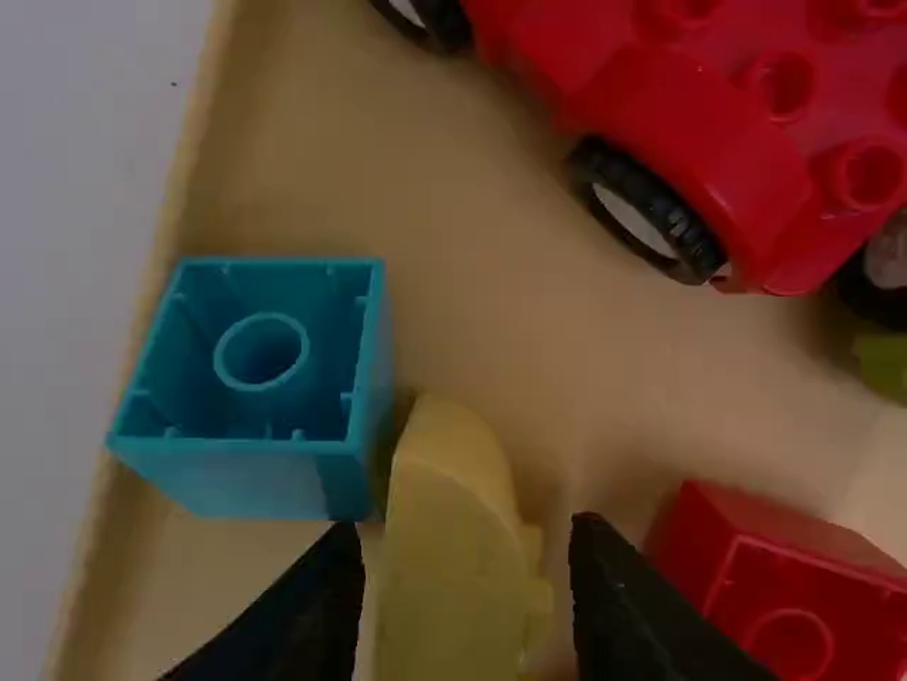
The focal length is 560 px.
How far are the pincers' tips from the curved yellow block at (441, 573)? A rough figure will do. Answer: The fingertips are 2 cm from the curved yellow block at (441, 573).
